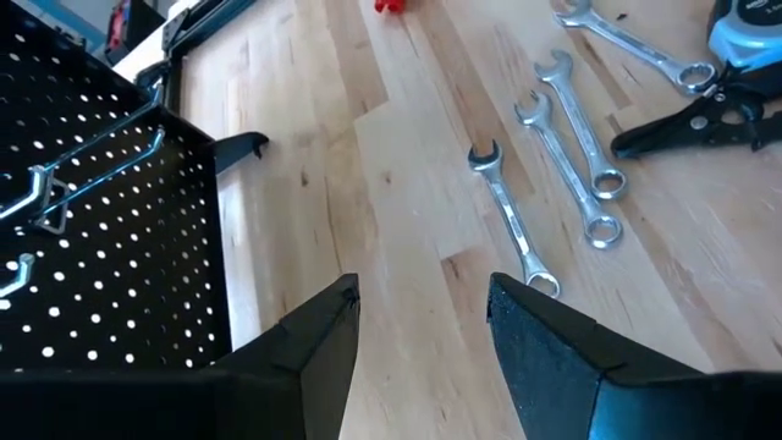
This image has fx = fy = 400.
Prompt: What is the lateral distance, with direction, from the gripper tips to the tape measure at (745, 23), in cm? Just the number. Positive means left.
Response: -20.3

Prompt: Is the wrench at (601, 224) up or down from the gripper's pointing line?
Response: down

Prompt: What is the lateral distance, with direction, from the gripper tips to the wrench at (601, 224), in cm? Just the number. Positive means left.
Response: -13.0

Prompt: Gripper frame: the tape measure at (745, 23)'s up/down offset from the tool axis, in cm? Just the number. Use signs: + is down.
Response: -8.8

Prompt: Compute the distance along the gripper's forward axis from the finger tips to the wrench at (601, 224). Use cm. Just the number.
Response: 15.4

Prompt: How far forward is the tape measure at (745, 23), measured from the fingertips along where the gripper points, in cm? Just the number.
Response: 17.0

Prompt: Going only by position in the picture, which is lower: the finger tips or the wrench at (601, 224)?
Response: the finger tips

